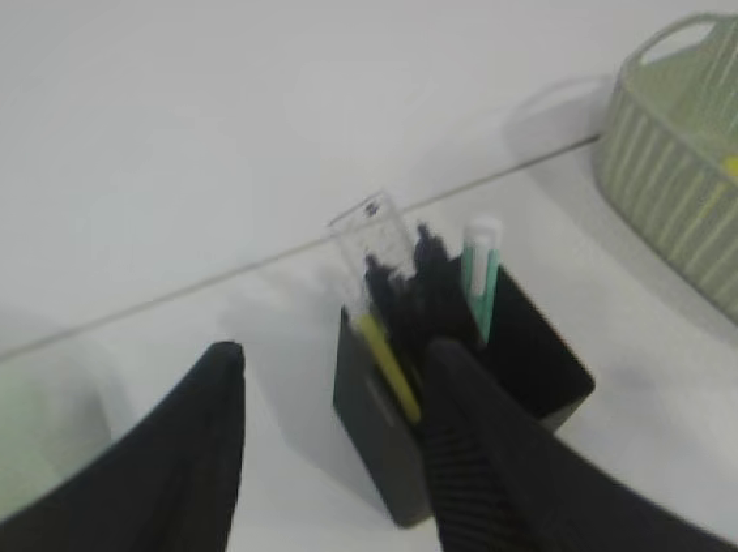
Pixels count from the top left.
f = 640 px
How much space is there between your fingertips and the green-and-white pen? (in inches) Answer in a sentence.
The green-and-white pen sits 6.3in from the gripper's fingertips.
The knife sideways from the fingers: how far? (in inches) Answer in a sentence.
The side offset from the fingertips to the knife works out to 0.8in right.
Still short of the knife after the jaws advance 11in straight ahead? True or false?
False.
